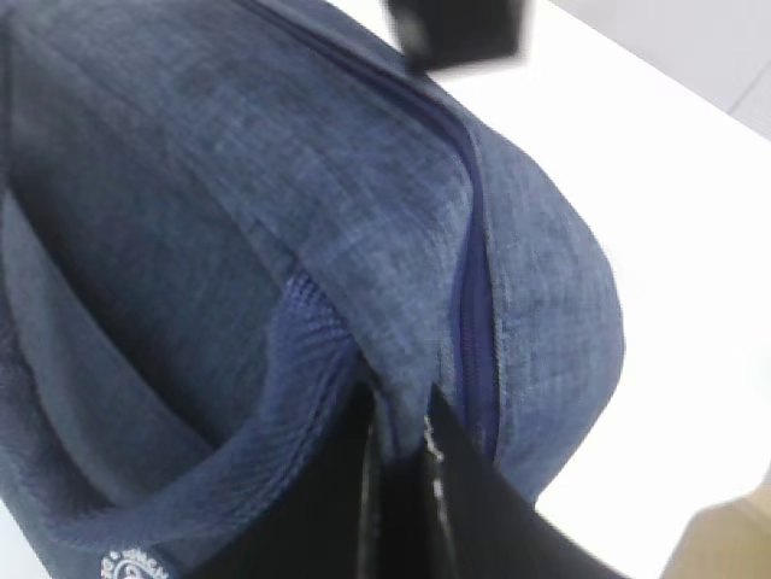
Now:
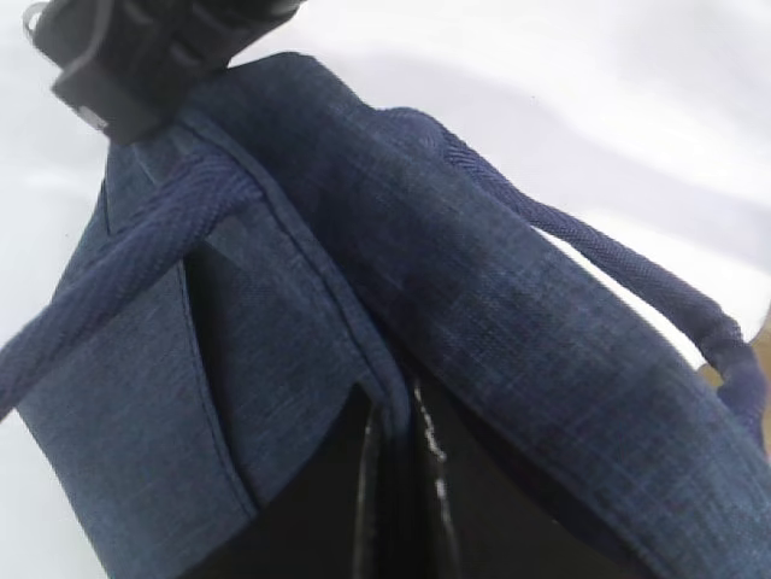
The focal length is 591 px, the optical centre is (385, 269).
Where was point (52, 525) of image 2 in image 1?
[8, 545]
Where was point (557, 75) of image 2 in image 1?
[595, 201]
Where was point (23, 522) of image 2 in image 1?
out of view
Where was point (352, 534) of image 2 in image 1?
on the gripper
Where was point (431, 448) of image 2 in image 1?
on the gripper
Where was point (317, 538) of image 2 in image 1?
on the gripper
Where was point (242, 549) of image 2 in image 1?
on the gripper
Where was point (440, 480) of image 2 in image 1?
on the gripper
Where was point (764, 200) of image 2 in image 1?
out of view
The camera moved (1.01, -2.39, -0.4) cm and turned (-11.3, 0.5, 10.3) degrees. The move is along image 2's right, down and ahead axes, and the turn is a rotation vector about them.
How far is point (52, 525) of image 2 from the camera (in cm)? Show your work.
Match in image 1: (8, 545)
Lens distortion: small
Without the rotation = (8, 545) rotated by (11.3, -0.5, -10.3) degrees = (72, 472)
Disparity in y = 472 − 525 = -53 px
Pixels from centre = 472 − 269 = 203 px
Depth = (focal length × move down − pixels from centre × move ahead) / disparity = (591 × (-2.39) − 203 × (-0.4)) / (-53) = (-1412.49 − (-81.2)) / (-53) = -1331.29 / (-53) = 25.1 cm
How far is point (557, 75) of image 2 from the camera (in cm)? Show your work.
Match in image 1: (595, 201)
Lens distortion: small
Without the rotation = (595, 201) rotated by (11.3, -0.5, -10.3) degrees = (573, 41)
Disparity in y = 41 − 75 = -34 px
Pixels from centre = 41 − 269 = -228 px
Depth = (focal length × move down − pixels from centre × move ahead) / disparity = (591 × (-2.39) − (-228) × (-0.4)) / (-34) = (-1412.49 − 91.2) / (-34) = -1503.69 / (-34) = 44.2 cm
